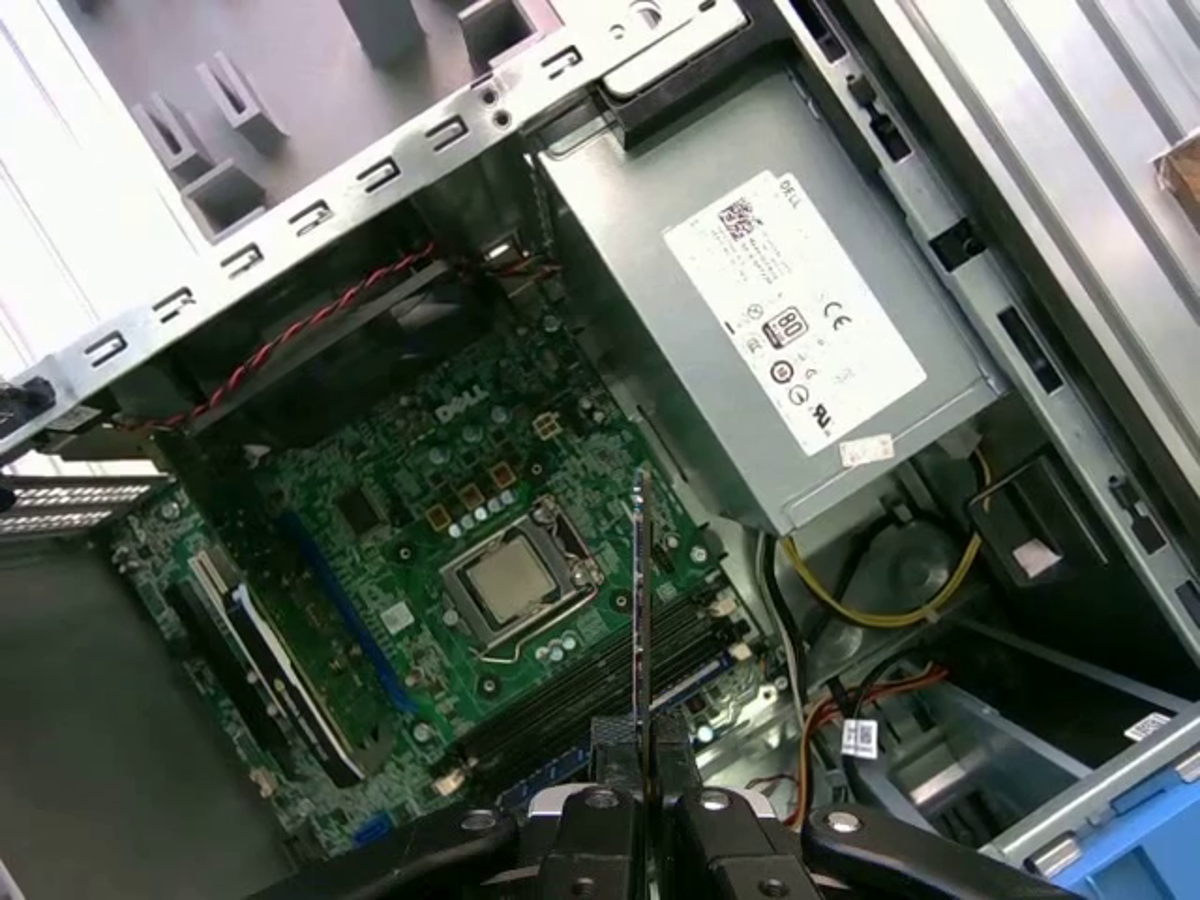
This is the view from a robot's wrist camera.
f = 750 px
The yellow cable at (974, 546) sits 30.0 centimetres from the camera.
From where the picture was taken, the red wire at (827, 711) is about 32.9 centimetres away.
